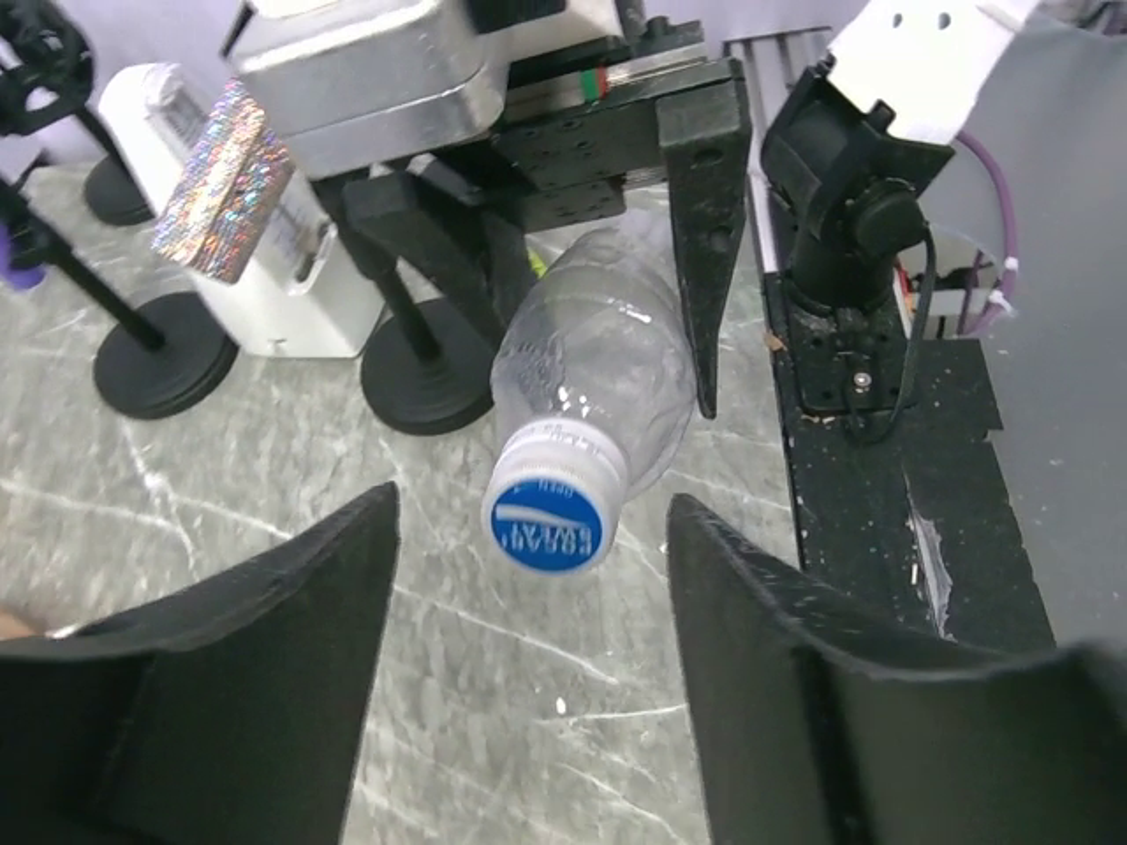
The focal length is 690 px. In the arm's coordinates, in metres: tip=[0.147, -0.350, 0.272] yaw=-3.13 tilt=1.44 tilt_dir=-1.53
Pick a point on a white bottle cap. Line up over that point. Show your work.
White bottle cap: at (560, 474)
Where the gripper would land: (533, 508)
Gap right in the picture ≈ 0.007 m
Gap up in the picture ≈ 0.003 m
Picture right, in the arm's axes = (cos(yaw), sin(yaw)) = (cos(-3.13), sin(-3.13)) = (-1.000, -0.012)
Picture up, in the arm's axes = (-sin(yaw), cos(yaw)) = (0.012, -1.000)
Move = gap right * picture right + gap up * picture up = 0.007 * (-1.000, -0.012) + 0.003 * (0.012, -1.000) = (-0.007, -0.003) m
Goal = tip + move = (0.147, -0.350) + (-0.007, -0.003) = (0.140, -0.353) m
Length of the move = sqrt((-0.007)^2 + (-0.003)^2) = 0.008 m
Lined up before the move (within 0.02 m)? 0.008 < 0.02, so yes
